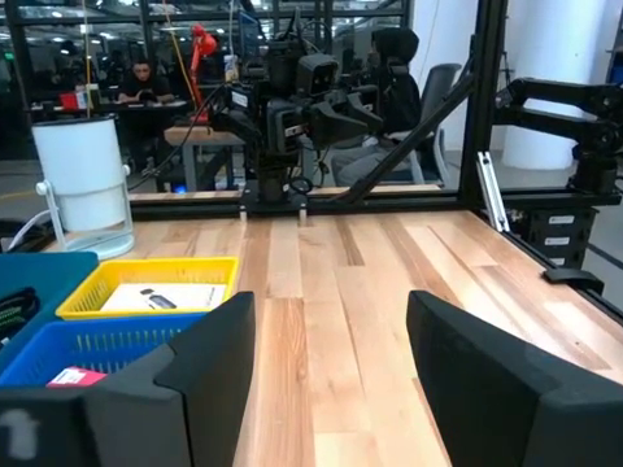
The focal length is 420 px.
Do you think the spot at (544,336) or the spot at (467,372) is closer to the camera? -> spot at (467,372)
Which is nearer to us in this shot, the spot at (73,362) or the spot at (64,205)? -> spot at (73,362)
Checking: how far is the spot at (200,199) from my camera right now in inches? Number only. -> 32.2
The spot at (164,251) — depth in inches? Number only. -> 24.8
